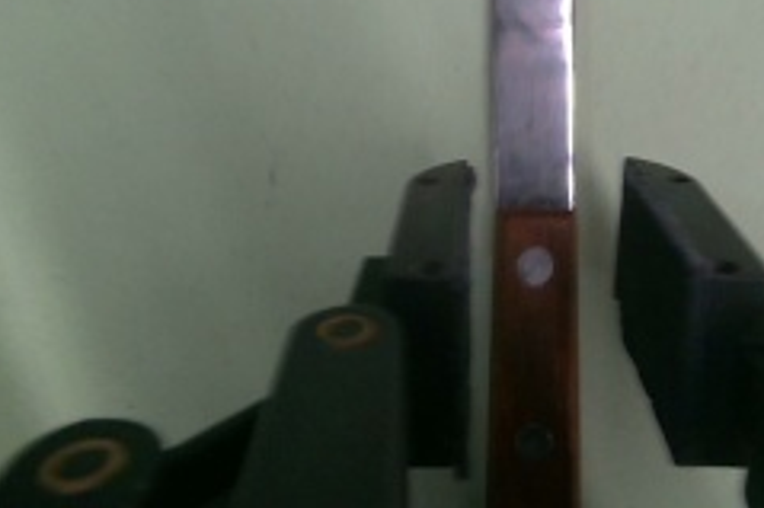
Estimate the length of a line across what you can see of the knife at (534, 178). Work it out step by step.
Actual size ≈ 1.3 cm
Edges: (497, 178), (570, 178)
Apparent size = 570 − 497 = 73 px
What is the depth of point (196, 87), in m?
0.129
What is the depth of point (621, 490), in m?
0.120
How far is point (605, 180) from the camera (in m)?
0.123
